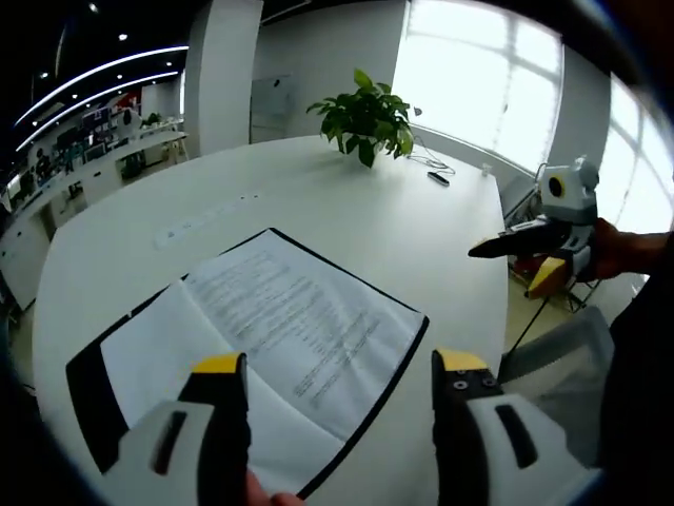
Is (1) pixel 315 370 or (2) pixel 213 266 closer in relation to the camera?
(1) pixel 315 370

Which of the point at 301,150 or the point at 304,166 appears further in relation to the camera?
the point at 301,150

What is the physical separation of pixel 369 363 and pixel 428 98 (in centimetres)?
245.0

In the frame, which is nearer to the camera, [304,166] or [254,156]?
[304,166]

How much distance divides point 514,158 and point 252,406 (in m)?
2.52

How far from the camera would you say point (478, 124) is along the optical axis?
5.232 feet

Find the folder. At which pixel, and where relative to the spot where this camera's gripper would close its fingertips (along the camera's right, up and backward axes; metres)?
[262,316], offset (-0.095, -0.017, -0.131)

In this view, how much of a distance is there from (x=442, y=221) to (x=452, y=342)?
1.177ft

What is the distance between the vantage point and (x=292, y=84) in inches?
91.24

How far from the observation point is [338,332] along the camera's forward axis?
0.802 feet

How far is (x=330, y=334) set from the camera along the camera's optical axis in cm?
24.1

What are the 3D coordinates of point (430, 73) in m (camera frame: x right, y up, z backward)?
(0.926, 1.836, -1.562)

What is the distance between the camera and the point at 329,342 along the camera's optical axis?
0.765 feet

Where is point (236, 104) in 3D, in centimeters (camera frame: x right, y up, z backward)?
(-127.3, 183.1, -207.1)

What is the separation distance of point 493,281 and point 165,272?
59.5cm

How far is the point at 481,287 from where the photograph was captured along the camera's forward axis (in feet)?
1.14

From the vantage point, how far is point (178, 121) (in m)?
3.34

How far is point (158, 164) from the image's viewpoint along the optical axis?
2.98m
